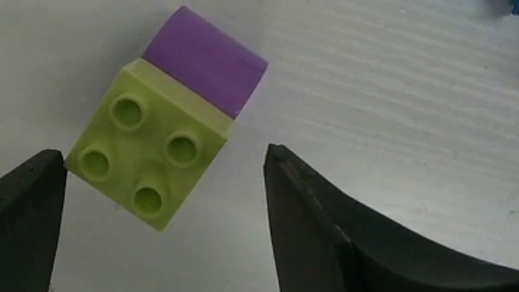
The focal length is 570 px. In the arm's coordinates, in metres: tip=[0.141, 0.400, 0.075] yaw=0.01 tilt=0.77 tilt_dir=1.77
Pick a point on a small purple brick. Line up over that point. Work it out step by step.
Small purple brick: at (189, 49)
Going straight down, the gripper lands at: (164, 159)
Offset right in the picture: about 0.005 m
Offset up in the picture: about 0.028 m
Picture right, in the arm's axes = (cos(yaw), sin(yaw)) = (cos(0.01), sin(0.01)) = (1.000, 0.010)
Picture up, in the arm's axes = (-sin(yaw), cos(yaw)) = (-0.010, 1.000)
Move = offset right * picture right + offset up * picture up = 0.005 * (1.000, 0.010) + 0.028 * (-0.010, 1.000) = (0.005, 0.028) m
Goal = tip + move = (0.141, 0.400) + (0.005, 0.028) = (0.146, 0.428) m
Length of the move = sqrt(0.005^2 + 0.028^2) = 0.028 m
Lined up already (within 0.02 m)? 0.028 >= 0.02, so no
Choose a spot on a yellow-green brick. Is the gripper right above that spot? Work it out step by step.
Yellow-green brick: at (154, 135)
Going straight down, the gripper lands at: (164, 159)
Offset right in the picture: about 0.000 m
Offset up in the picture: about 0.008 m
Picture right, in the arm's axes = (cos(yaw), sin(yaw)) = (cos(0.01), sin(0.01)) = (1.000, 0.010)
Picture up, in the arm's axes = (-sin(yaw), cos(yaw)) = (-0.010, 1.000)
Move = offset right * picture right + offset up * picture up = 0.000 * (1.000, 0.010) + 0.008 * (-0.010, 1.000) = (0.000, 0.008) m
Goal = tip + move = (0.141, 0.400) + (0.000, 0.008) = (0.141, 0.408) m
Length of the move = sqrt(0.000^2 + 0.008^2) = 0.008 m
Lined up (within 0.02 m)? 0.008 < 0.02, so yes
